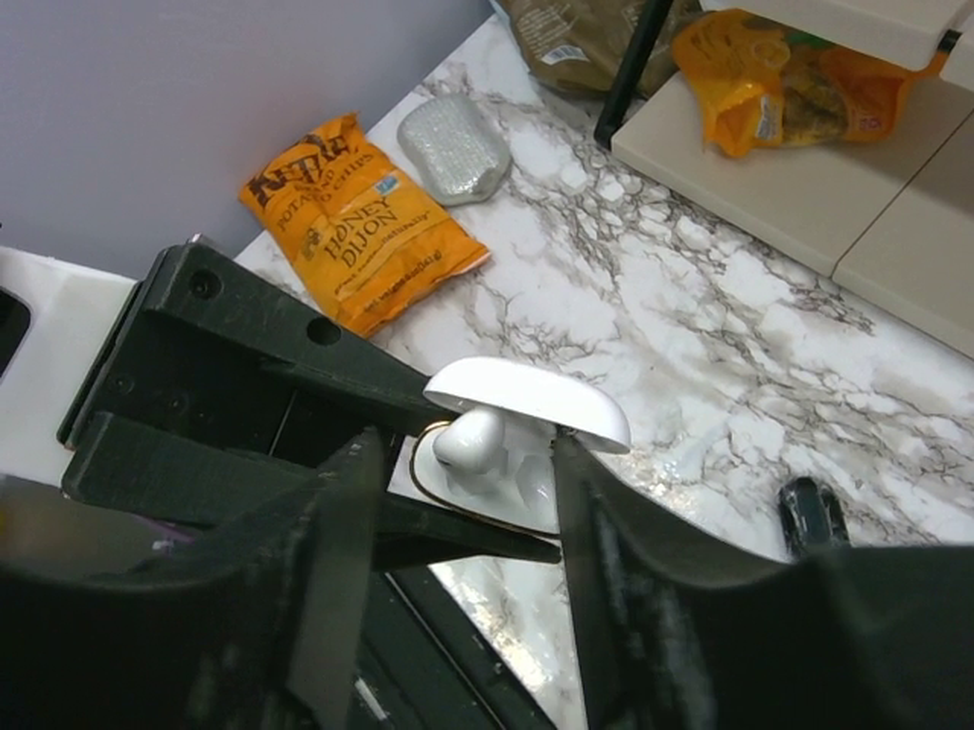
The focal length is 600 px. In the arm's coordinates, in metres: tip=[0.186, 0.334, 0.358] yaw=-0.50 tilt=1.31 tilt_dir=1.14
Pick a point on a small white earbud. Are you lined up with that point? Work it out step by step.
Small white earbud: at (472, 441)
Where the gripper would land, going straight down: (466, 447)
Offset right in the image ≈ 0.003 m
Offset up in the image ≈ -0.002 m
Image right, in the arm's axes = (cos(yaw), sin(yaw)) = (cos(-0.50), sin(-0.50)) = (0.878, -0.479)
Image up, in the arm's axes = (-sin(yaw), cos(yaw)) = (0.479, 0.878)
Move = offset right * image right + offset up * image up = 0.003 * (0.878, -0.479) + (-0.002) * (0.479, 0.878) = (0.002, -0.003) m
New position = tip + move = (0.186, 0.334) + (0.002, -0.003) = (0.188, 0.331) m
Length of the move = sqrt(0.002^2 + (-0.003)^2) = 0.004 m
Lined up (within 0.02 m)? 0.004 < 0.02, so yes
